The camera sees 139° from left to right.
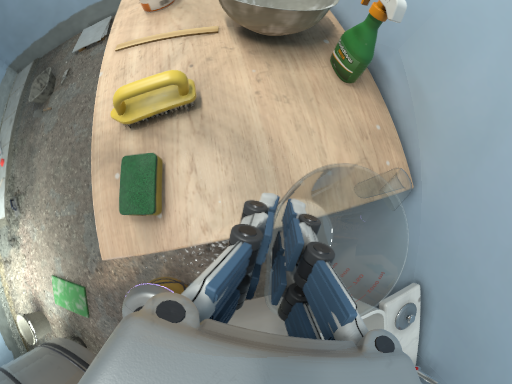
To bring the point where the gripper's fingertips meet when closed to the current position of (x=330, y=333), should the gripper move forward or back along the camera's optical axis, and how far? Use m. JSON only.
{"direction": "back", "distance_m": 0.083}

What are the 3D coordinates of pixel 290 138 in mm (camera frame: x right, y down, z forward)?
(58, -90, 343)

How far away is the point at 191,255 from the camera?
1137 millimetres

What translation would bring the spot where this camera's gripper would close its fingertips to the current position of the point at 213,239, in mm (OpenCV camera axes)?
(-78, 42, 168)

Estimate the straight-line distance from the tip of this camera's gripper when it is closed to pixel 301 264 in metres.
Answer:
0.05

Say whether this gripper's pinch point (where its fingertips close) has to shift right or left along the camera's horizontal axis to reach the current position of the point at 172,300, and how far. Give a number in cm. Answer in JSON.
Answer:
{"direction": "left", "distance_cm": 3.5}

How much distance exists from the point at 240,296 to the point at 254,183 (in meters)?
0.24

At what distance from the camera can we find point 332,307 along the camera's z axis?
6.5 cm

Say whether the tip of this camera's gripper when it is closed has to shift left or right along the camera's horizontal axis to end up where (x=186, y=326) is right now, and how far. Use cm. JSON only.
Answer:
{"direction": "left", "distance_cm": 2.9}

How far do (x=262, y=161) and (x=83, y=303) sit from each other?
1.65 metres

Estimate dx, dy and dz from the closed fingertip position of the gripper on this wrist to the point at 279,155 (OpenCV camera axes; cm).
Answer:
(2.5, -9.0, 19.3)

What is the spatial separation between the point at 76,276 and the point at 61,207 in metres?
0.52

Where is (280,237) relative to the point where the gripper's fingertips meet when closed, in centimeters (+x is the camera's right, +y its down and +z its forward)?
(0.6, 0.3, 0.9)

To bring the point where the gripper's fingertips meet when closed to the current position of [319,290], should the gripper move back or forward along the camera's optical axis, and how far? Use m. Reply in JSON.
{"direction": "back", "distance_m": 0.068}

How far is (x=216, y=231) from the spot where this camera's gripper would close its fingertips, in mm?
187

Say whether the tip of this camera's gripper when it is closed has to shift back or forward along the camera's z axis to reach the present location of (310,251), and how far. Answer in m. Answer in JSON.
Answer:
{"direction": "back", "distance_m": 0.056}

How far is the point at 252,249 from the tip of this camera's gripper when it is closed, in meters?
0.06

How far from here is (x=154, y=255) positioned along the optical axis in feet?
3.69

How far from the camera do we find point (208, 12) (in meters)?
0.38

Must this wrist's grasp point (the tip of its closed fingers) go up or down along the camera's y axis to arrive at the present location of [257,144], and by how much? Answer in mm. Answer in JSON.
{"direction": "up", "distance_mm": 108}
